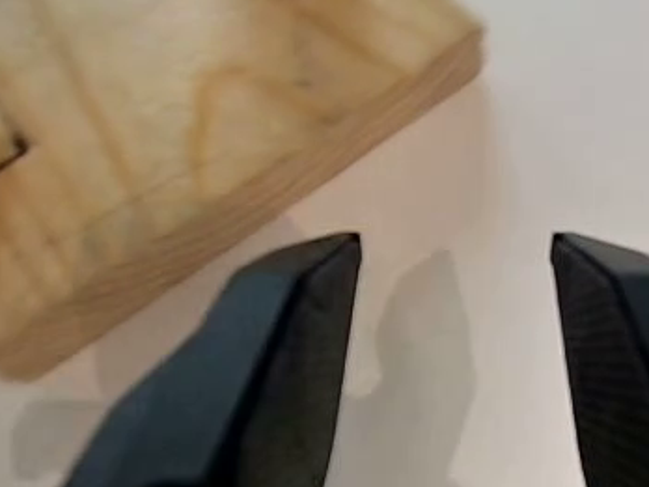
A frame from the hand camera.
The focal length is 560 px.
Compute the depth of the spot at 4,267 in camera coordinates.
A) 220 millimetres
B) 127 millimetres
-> B
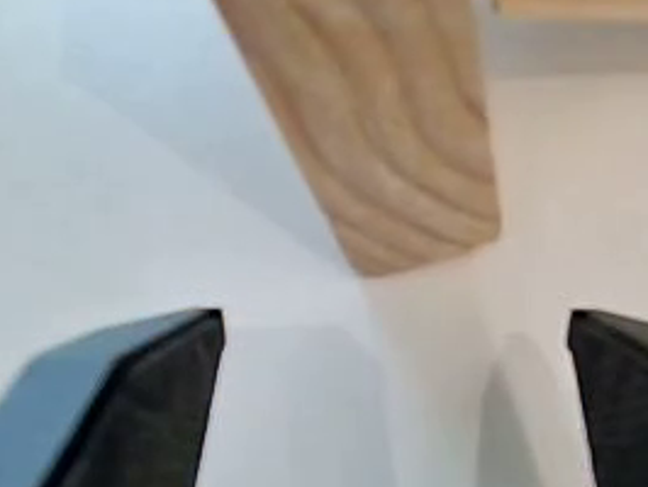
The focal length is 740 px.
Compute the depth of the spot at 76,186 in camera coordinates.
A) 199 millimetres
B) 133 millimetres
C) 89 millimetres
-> B
